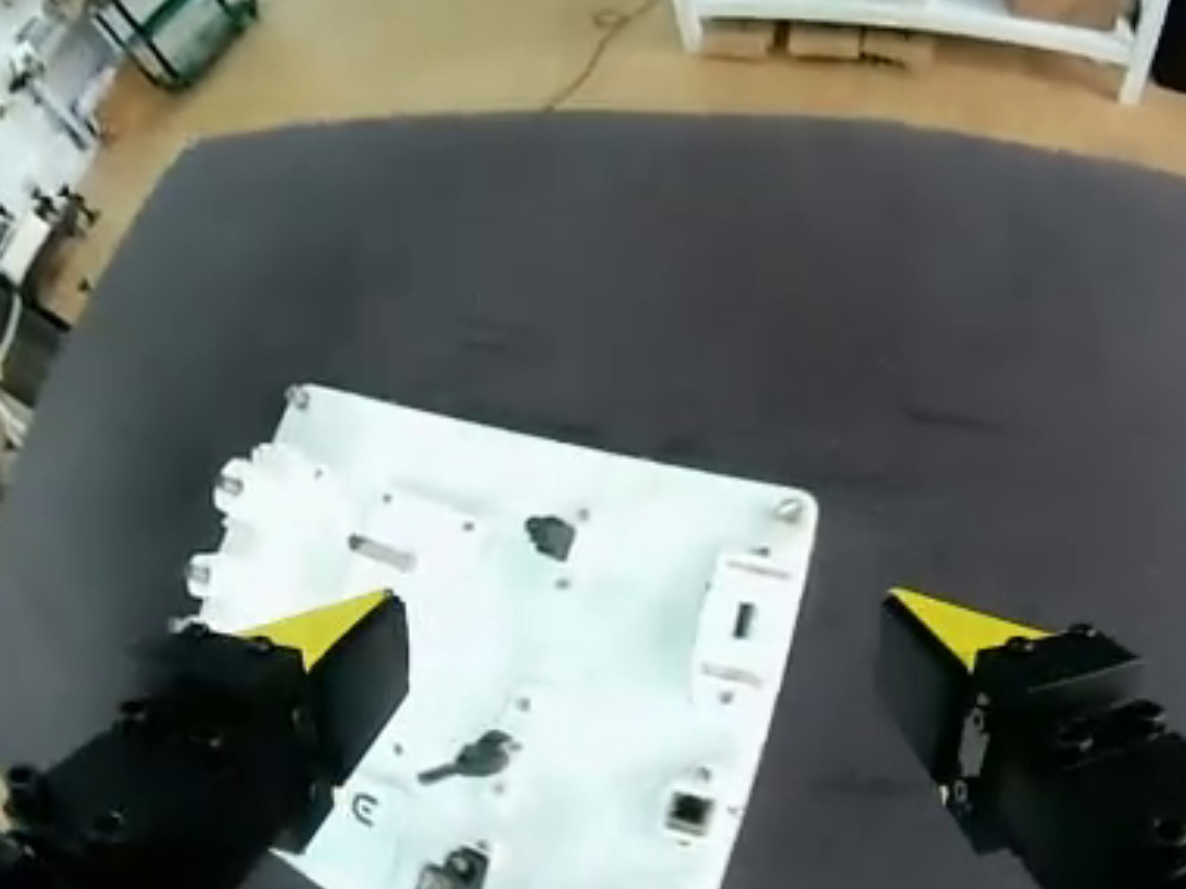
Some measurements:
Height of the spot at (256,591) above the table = 17 millimeters
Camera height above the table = 273 millimeters
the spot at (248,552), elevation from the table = 21 millimeters
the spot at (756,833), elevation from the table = 0 millimeters
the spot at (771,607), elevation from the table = 29 millimeters
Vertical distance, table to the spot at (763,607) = 29 millimeters
